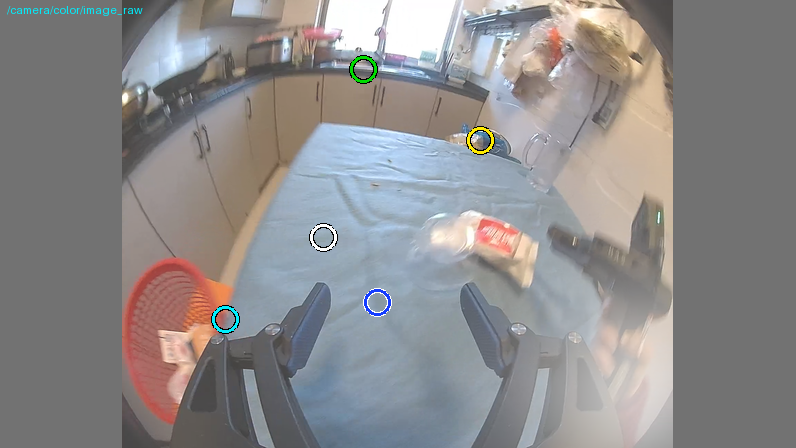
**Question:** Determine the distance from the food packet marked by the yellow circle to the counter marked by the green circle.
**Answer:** about 83.5 centimetres

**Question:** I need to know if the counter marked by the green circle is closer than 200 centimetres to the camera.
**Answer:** yes

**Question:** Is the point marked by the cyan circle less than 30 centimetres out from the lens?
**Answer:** yes

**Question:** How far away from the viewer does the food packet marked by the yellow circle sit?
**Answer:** about 80.8 centimetres

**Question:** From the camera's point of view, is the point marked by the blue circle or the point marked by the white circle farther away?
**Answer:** the point marked by the white circle

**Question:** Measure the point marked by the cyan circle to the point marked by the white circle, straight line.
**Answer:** about 14.7 centimetres

